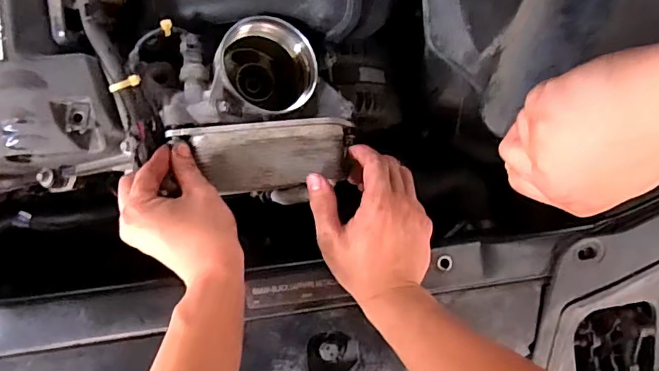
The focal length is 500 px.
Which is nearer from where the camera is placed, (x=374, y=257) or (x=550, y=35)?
(x=374, y=257)

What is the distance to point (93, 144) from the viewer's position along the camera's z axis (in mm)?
422

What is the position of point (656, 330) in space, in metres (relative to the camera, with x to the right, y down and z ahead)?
(0.359, 0.159, 0.546)

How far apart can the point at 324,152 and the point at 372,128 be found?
0.605 ft

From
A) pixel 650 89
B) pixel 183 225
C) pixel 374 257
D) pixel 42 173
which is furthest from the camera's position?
pixel 42 173

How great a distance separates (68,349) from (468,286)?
1.174ft

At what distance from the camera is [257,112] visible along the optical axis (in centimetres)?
45.5

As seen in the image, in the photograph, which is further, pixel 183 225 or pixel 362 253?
pixel 362 253

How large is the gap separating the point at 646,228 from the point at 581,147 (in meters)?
0.30

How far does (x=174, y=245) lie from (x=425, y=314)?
19.4 cm

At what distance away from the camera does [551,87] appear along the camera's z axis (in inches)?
10.99

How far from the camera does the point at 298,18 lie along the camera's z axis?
477 mm

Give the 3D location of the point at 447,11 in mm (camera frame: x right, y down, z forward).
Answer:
(104, -153, 437)

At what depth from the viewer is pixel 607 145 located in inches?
10.50

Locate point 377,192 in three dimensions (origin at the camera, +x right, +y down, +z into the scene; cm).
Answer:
(3.9, 0.6, 40.6)

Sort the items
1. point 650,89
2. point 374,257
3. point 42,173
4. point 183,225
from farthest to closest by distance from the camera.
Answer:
point 42,173, point 374,257, point 183,225, point 650,89

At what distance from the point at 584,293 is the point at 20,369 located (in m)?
0.52

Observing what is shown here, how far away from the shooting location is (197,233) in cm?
37.1

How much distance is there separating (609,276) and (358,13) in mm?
359

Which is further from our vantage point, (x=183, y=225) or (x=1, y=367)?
(x=1, y=367)

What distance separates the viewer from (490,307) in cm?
48.0

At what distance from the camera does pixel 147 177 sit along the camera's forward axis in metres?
0.39

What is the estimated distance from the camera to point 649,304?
547mm
